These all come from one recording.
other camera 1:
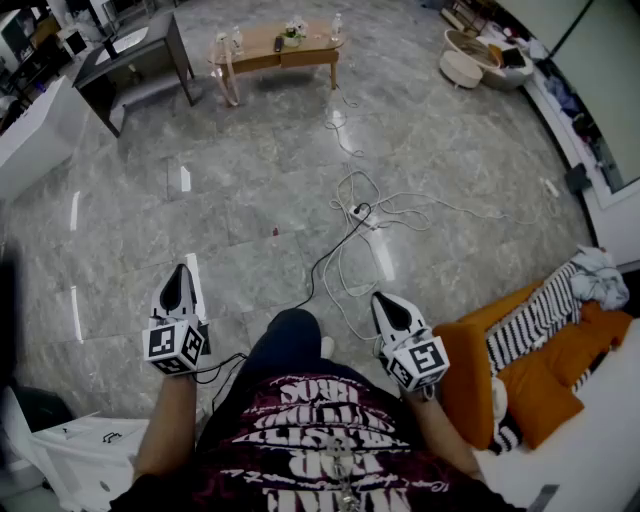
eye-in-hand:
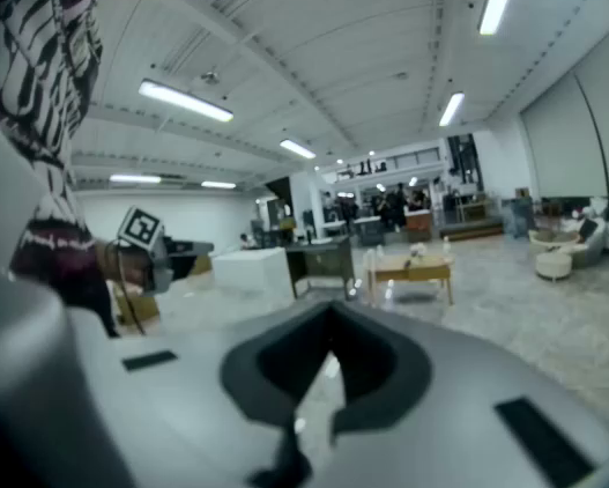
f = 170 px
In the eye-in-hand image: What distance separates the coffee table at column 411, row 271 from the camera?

4.8 feet

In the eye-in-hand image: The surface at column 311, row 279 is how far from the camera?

8.5 feet

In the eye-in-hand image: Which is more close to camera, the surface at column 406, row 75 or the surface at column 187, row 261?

The surface at column 187, row 261

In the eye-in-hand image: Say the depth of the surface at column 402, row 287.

6.7 feet

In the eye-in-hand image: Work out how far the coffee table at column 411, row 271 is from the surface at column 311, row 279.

4.8 feet

